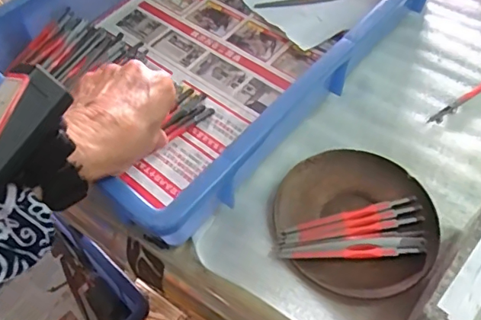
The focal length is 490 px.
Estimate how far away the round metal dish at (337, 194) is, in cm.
36.5
